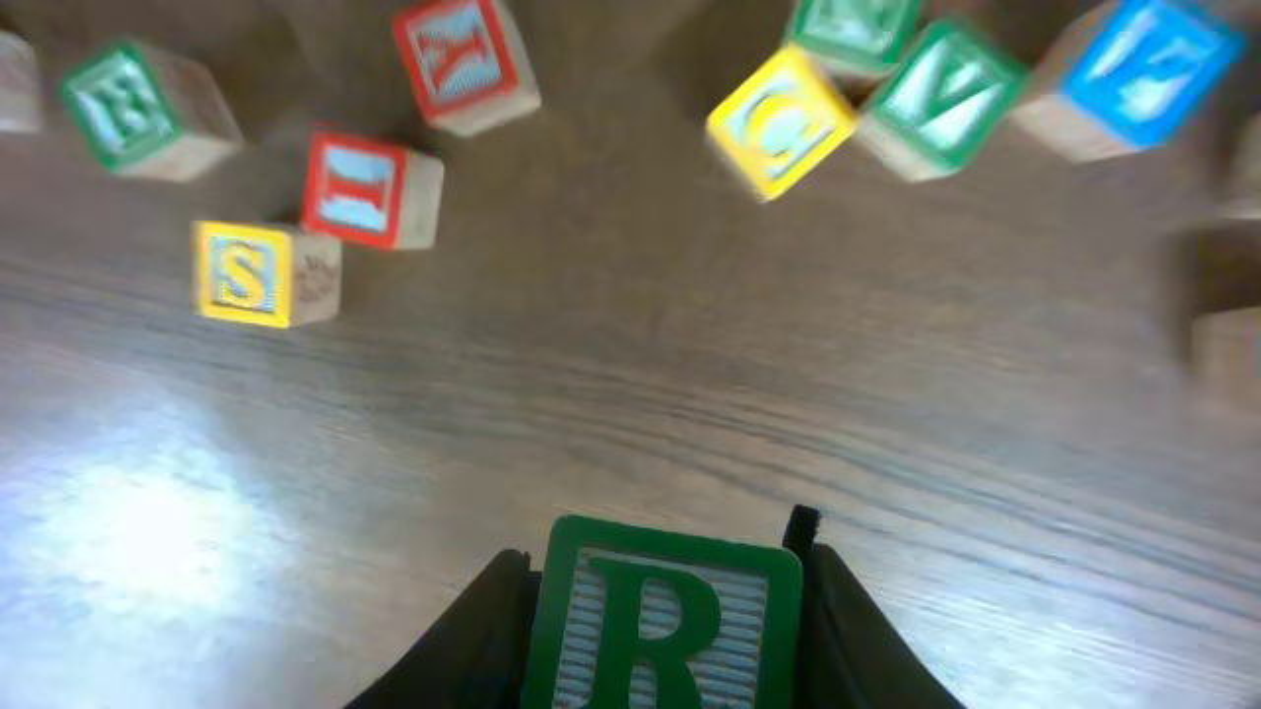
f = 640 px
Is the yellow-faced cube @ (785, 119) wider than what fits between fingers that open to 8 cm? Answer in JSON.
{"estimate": false}
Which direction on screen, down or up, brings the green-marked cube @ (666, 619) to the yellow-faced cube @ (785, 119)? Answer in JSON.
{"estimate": "up"}
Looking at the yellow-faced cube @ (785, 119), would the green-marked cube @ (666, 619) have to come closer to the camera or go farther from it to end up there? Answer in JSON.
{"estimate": "farther"}
